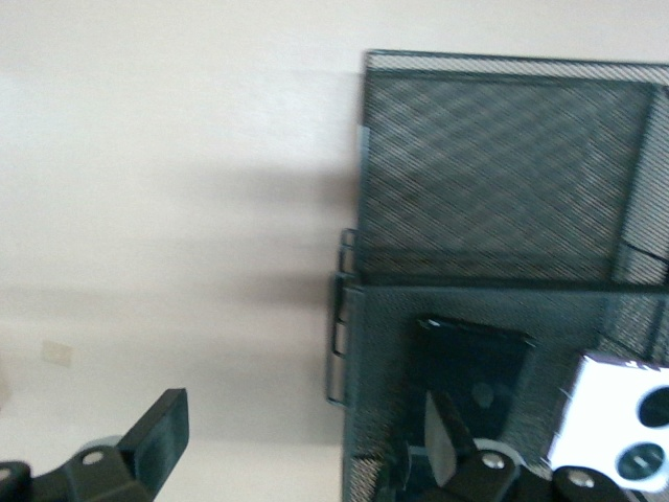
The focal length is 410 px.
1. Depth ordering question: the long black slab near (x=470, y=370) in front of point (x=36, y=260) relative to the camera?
Yes.
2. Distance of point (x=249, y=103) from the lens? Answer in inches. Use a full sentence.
Along the camera's viewing axis, point (x=249, y=103) is 13.4 inches out.
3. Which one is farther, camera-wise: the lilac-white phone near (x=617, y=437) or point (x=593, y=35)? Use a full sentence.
When the lilac-white phone near (x=617, y=437) and point (x=593, y=35) are compared by camera distance, the farther is point (x=593, y=35).
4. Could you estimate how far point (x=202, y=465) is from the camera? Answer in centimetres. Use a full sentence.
Seen from the camera, point (x=202, y=465) lies at a depth of 43.0 centimetres.
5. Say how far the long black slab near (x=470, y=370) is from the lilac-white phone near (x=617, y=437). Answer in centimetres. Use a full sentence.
The 3D distance between the long black slab near (x=470, y=370) and the lilac-white phone near (x=617, y=437) comes to 10.3 centimetres.
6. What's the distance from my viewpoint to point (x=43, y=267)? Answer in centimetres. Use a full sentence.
Looking through the camera, point (x=43, y=267) is about 37.7 centimetres away.
